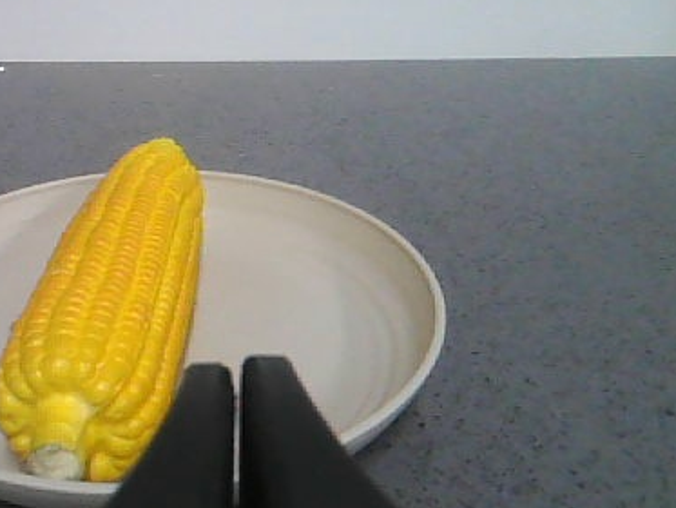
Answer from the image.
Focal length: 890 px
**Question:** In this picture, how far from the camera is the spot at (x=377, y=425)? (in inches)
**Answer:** ~9.3in

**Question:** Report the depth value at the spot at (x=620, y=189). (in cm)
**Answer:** ~43.7cm

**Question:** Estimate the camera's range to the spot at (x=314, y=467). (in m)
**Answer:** ~0.089m

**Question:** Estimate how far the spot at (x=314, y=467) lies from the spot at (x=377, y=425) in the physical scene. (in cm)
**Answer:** ~15.0cm

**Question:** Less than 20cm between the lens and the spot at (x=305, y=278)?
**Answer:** no

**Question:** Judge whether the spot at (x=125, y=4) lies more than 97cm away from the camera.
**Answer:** no

